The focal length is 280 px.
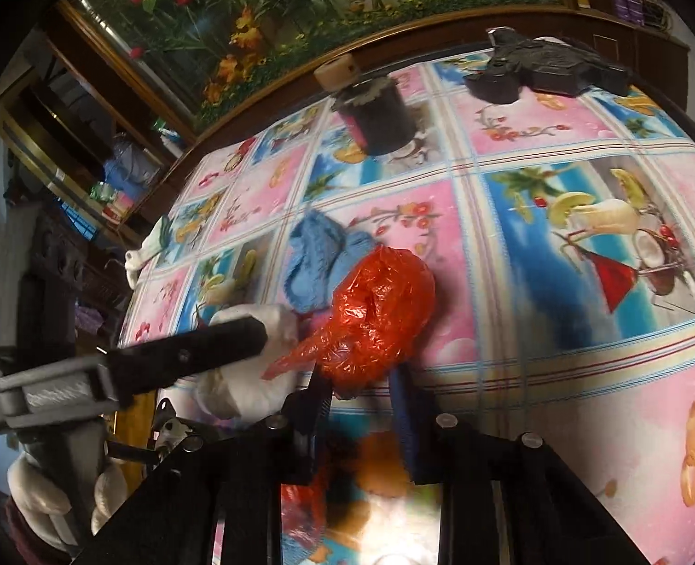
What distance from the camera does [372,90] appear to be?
0.158 m

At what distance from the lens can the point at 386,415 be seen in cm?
9.9

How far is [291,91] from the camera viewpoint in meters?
0.917

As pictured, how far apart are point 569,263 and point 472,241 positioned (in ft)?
0.151

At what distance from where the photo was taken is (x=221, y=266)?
22.0cm

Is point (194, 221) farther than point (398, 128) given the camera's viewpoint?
Yes

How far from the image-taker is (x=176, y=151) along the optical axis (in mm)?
1176

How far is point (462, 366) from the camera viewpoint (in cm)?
9.4

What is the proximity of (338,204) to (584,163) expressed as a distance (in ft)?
0.518

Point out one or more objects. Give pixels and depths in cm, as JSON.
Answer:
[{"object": "red plastic bag", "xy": [378, 317], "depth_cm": 9.8}]

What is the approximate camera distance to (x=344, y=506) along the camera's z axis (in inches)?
3.31

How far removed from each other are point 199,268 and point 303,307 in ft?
0.520

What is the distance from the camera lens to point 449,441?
0.064m

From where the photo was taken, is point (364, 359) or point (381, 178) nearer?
point (364, 359)

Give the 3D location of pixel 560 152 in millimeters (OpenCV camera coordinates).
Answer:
(123, -78, 118)

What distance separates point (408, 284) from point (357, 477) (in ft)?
0.247

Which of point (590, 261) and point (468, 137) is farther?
point (468, 137)

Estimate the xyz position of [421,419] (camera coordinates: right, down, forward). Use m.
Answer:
(0.022, 0.041, 0.076)
